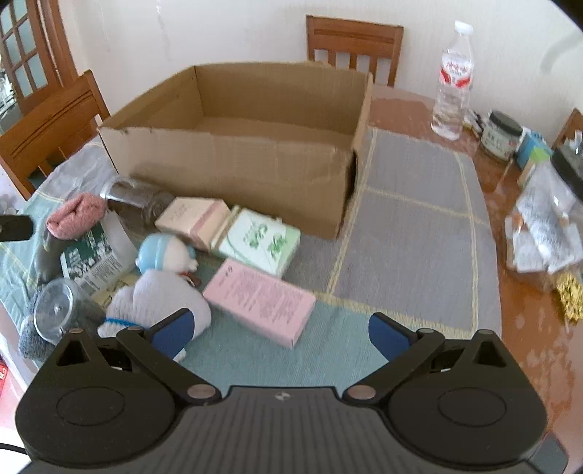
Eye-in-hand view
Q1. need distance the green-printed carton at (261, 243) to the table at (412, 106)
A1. around 493 millimeters

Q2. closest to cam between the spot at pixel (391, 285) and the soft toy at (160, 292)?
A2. the soft toy at (160, 292)

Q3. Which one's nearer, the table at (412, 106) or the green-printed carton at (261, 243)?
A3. the green-printed carton

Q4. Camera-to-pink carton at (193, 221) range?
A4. around 230 millimeters

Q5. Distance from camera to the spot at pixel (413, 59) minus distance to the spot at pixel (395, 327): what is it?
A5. around 697 millimeters

